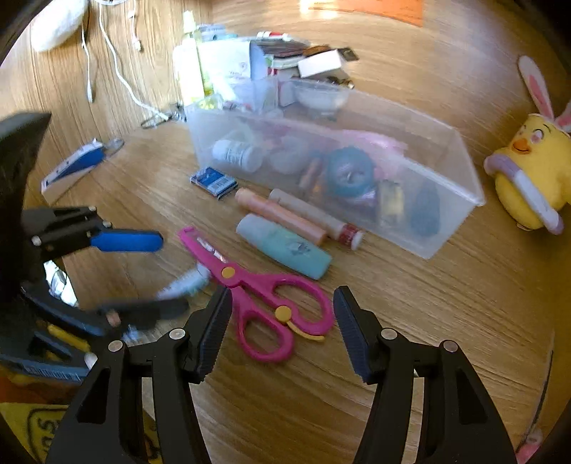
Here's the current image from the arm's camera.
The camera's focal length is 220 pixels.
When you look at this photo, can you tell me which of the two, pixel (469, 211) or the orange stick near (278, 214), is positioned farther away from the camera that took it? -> The orange stick near (278, 214)
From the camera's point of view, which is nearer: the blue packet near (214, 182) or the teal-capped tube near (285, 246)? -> The teal-capped tube
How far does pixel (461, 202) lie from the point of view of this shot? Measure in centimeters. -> 10.3 cm
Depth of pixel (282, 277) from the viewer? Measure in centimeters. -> 14.1 cm
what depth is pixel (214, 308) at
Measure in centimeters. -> 9.0 cm
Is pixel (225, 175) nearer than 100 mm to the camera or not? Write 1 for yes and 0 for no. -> 0
